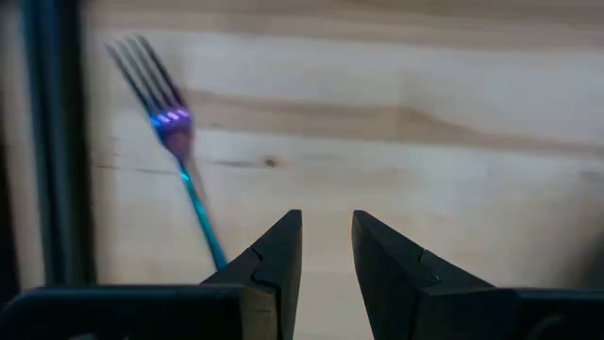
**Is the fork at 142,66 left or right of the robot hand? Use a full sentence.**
From the hand's current position, the fork at 142,66 is to the left.

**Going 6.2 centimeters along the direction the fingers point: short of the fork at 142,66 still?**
yes

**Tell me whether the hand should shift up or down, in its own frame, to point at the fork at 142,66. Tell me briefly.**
Move the gripper up.

